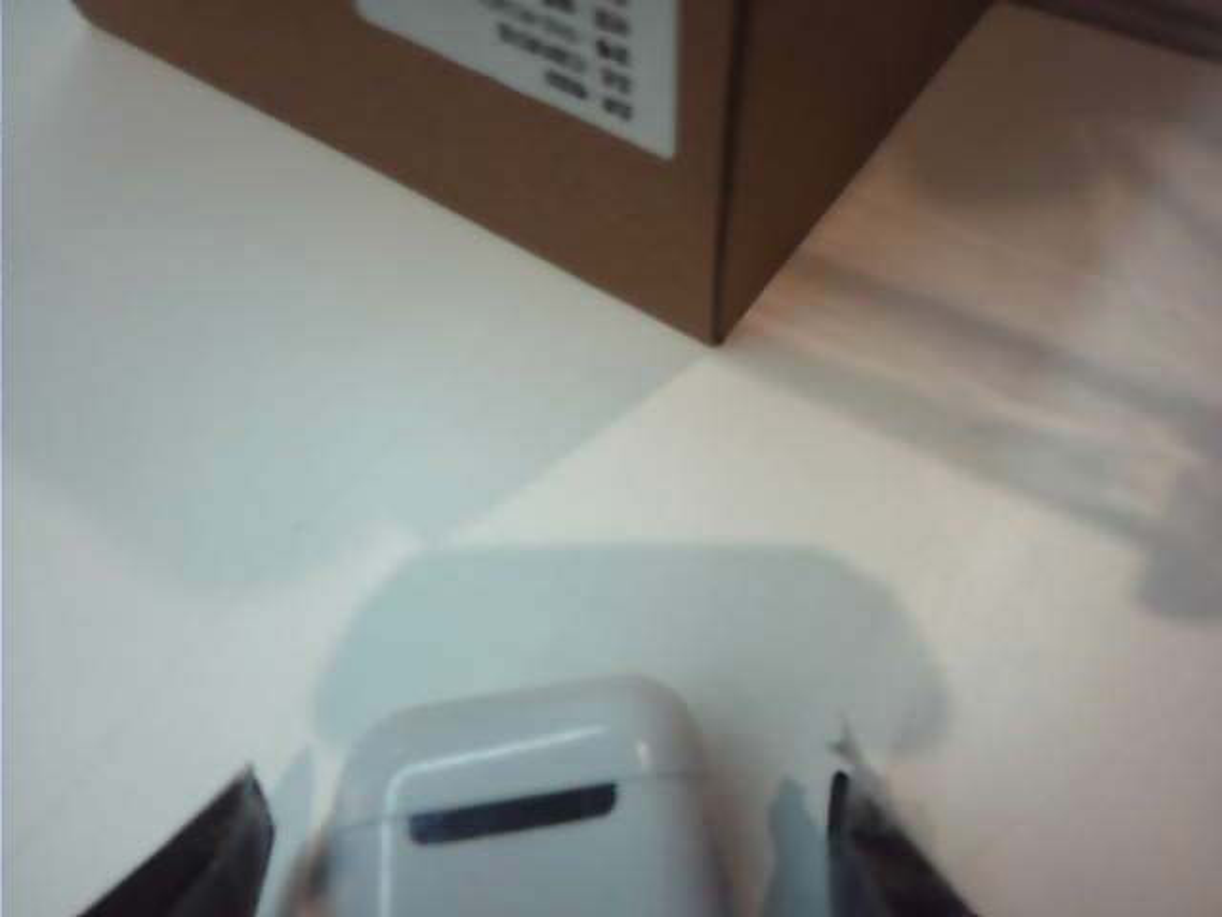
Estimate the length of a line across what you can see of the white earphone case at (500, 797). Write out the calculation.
Physical span ≈ 4.8 cm
Edge pixels: (338, 797), (699, 797)
Apparent span = 699 - 338 = 361 px
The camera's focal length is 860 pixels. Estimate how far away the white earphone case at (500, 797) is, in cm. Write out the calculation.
Distance from the camera = focal length × physical span / apparent span = 860 × 4.8 / 361 = 11.4 cm
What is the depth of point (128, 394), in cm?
15.1
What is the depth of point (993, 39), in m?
0.187
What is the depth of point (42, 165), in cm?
18.1
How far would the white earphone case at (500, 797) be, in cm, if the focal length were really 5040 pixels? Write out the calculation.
Distance from the camera = focal length × physical span / apparent span = 5040 × 4.8 / 361 = 67.0 cm
